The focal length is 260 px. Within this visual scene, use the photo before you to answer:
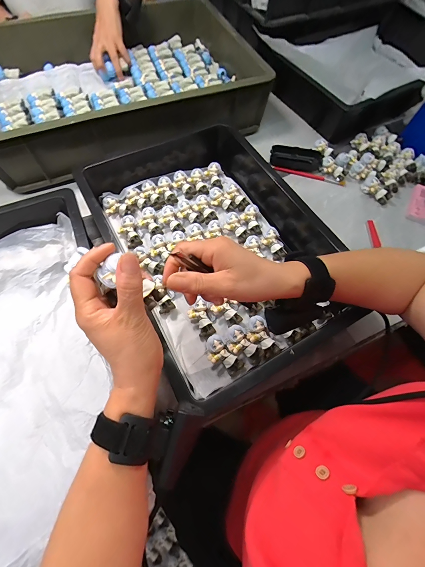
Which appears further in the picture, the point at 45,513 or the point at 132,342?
the point at 45,513

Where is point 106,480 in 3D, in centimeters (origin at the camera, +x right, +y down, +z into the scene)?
(-7.9, 14.6, 19.0)

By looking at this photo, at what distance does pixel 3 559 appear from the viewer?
0.217 m

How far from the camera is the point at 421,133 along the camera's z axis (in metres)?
0.456

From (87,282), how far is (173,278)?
7.2 cm

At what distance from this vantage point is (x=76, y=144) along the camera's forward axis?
1.609 ft

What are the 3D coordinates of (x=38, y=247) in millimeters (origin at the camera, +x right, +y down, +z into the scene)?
(-280, -58, 412)

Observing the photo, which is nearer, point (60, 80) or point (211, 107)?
point (211, 107)

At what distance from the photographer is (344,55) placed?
63.5 cm

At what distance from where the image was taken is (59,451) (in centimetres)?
28.7

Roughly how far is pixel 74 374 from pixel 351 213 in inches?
21.15

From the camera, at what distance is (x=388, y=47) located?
533mm

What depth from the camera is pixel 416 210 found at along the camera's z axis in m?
0.457

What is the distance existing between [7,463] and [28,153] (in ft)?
1.548

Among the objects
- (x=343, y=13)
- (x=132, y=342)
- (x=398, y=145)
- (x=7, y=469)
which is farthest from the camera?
(x=343, y=13)

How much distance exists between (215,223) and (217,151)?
0.174m

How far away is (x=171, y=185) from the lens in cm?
50.1

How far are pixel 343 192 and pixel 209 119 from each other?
1.005ft

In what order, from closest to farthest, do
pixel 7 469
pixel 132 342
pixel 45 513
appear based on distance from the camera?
pixel 132 342 → pixel 45 513 → pixel 7 469

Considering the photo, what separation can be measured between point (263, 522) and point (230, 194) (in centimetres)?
46.5

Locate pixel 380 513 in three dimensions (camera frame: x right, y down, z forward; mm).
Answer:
(128, 176, 195)

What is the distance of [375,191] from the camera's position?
477 mm

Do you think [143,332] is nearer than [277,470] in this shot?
Yes
